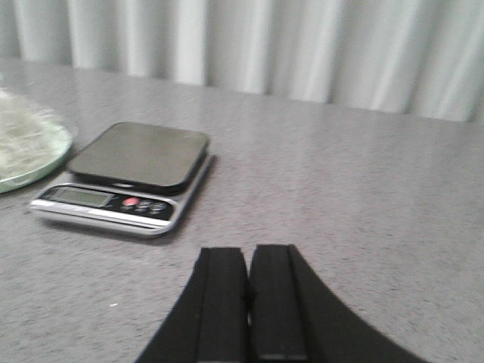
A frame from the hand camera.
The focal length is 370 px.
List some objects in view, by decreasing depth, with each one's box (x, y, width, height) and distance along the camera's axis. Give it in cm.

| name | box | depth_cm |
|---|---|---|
| white curtain | [0, 0, 484, 123] | 71.7 |
| light green plate | [0, 108, 73, 85] | 43.7 |
| silver digital kitchen scale | [30, 123, 182, 113] | 40.2 |

